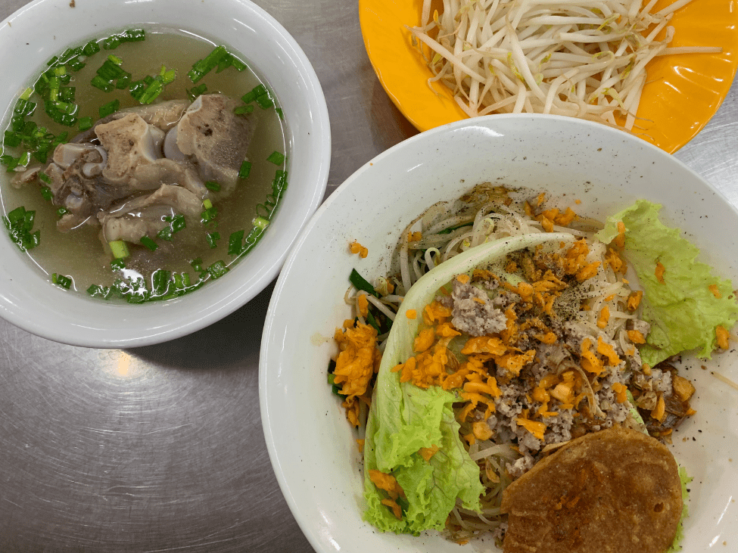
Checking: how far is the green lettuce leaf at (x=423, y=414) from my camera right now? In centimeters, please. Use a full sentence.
The green lettuce leaf at (x=423, y=414) is at a depth of 21.4 cm.
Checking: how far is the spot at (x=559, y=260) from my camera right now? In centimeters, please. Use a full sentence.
The spot at (x=559, y=260) is at a depth of 24.0 cm.
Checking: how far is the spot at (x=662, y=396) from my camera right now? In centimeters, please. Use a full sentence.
The spot at (x=662, y=396) is at a depth of 24.0 cm.
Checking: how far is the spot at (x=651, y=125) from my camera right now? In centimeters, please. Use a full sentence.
The spot at (x=651, y=125) is at a depth of 29.3 cm.
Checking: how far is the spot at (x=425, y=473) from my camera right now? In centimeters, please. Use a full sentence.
The spot at (x=425, y=473) is at a depth of 22.0 cm.
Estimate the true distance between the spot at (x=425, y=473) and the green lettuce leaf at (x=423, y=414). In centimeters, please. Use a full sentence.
The straight-line distance between the spot at (x=425, y=473) and the green lettuce leaf at (x=423, y=414) is 2.6 cm.
